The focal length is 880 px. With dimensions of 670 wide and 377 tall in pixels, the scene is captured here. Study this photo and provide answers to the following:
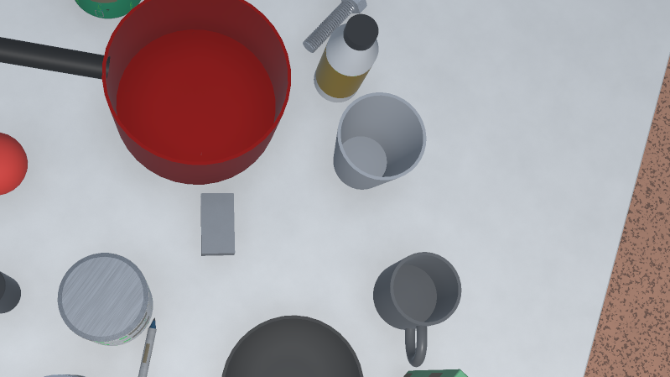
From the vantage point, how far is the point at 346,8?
922 mm

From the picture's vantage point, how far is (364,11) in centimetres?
94.4

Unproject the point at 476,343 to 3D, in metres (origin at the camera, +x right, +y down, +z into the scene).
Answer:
(0.143, 0.156, 0.889)

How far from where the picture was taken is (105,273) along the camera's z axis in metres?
0.738

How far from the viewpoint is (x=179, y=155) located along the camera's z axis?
2.873 feet

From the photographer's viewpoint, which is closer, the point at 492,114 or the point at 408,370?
the point at 408,370

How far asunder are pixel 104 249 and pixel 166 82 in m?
0.178

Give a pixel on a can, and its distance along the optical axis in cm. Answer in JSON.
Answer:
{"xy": [105, 299], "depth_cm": 73.3}

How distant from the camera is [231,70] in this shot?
90.2 centimetres

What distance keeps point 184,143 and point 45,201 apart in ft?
0.472

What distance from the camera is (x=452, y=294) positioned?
836mm

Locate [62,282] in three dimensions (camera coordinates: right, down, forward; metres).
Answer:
(-0.226, 0.078, 0.733)

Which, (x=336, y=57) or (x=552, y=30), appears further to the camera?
(x=552, y=30)

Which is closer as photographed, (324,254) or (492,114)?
(324,254)

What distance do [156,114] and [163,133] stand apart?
0.021 m

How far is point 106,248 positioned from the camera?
0.850 metres

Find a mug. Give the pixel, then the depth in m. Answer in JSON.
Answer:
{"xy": [418, 297], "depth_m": 0.885}

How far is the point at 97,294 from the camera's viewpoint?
733mm

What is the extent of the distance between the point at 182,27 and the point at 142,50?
0.047m

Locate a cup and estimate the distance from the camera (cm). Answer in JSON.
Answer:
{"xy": [377, 140], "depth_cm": 90.8}
